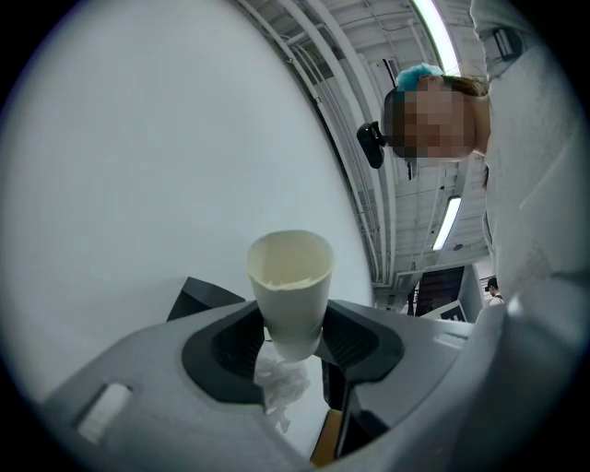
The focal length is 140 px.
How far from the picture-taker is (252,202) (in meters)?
0.290

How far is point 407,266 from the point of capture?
3.050m

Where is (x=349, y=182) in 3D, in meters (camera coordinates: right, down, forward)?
(0.757, -0.691, 1.716)

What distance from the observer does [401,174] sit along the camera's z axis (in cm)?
141.2

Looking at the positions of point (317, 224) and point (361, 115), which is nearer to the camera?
point (317, 224)

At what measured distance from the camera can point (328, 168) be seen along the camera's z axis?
1000 mm

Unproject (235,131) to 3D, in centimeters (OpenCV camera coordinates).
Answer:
(-13.4, -24.3, 26.9)

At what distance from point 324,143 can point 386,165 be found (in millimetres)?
791

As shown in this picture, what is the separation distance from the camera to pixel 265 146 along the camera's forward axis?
0.363 metres

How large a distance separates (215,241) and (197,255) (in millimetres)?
36

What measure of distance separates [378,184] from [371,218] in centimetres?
70.7

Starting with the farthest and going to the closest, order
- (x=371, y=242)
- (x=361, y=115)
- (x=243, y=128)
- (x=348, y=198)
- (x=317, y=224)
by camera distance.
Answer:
(x=371, y=242) > (x=348, y=198) > (x=361, y=115) > (x=317, y=224) > (x=243, y=128)

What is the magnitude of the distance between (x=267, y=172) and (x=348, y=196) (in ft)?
5.107

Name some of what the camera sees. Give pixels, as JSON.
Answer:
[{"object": "bare cream cardboard tube", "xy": [289, 272]}]

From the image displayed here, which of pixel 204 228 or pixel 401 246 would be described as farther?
pixel 401 246

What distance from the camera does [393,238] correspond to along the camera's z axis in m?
2.100

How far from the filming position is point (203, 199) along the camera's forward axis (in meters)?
0.198

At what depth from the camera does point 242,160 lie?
0.281 m
